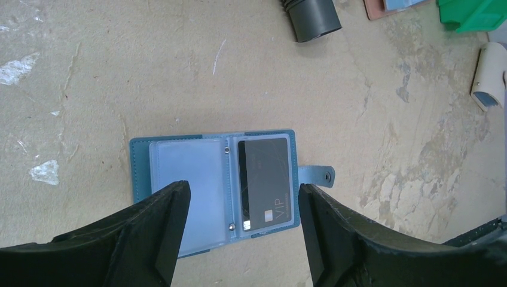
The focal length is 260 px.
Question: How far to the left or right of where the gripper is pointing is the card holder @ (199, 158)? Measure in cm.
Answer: left: 4 cm

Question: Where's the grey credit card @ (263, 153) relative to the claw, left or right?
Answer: right

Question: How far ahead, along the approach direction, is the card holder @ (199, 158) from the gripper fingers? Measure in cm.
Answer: 5 cm

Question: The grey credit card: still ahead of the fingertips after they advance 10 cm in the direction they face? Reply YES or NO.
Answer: NO

